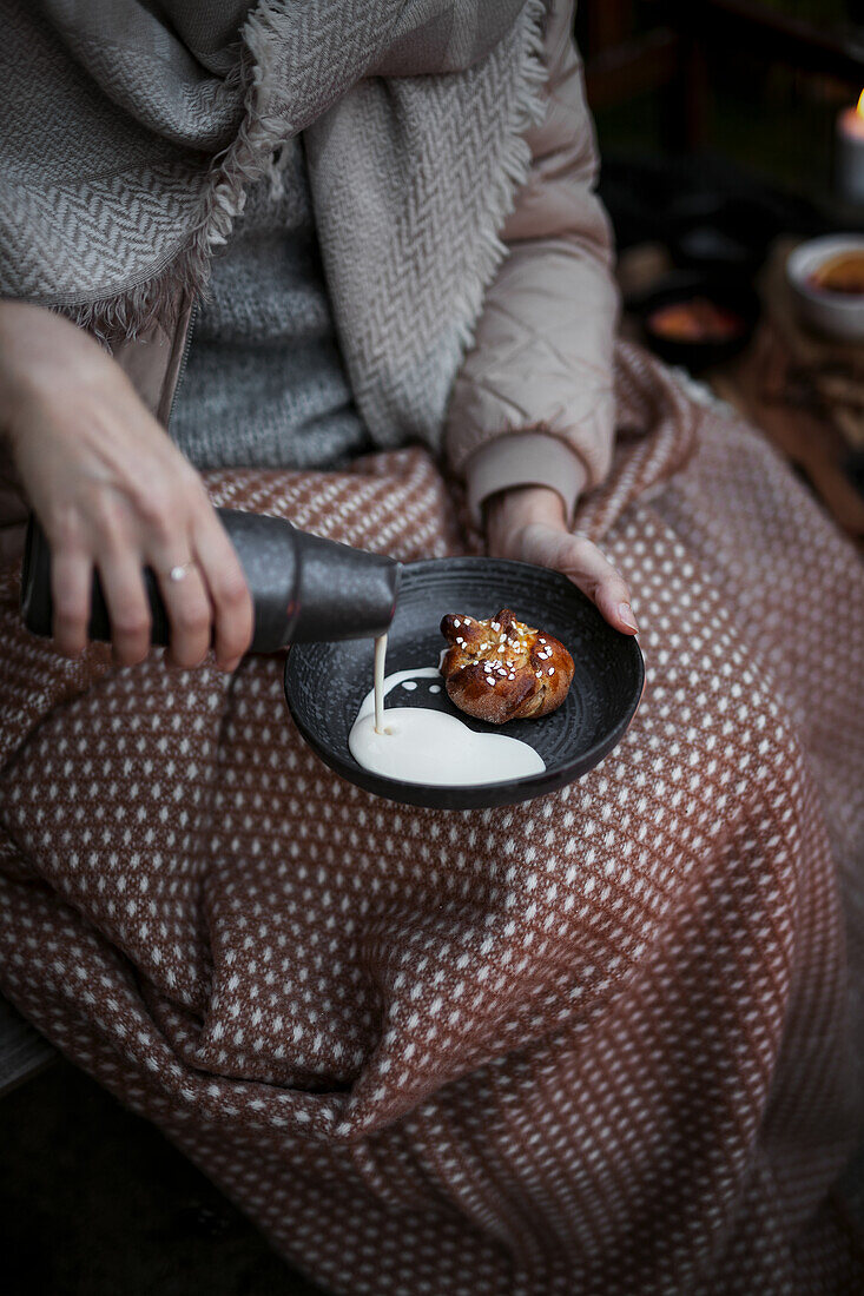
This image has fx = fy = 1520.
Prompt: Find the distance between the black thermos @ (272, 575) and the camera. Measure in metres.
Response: Approximately 0.761 m

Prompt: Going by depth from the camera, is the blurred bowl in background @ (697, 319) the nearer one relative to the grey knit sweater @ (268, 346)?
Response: No

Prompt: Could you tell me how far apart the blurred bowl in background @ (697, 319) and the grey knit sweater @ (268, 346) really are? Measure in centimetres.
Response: Approximately 63.5 cm

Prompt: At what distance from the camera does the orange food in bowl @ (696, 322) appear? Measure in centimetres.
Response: Approximately 150.0 cm

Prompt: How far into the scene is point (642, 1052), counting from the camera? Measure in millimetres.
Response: Approximately 960 mm

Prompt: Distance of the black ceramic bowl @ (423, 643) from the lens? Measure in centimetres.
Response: Approximately 94.8 cm

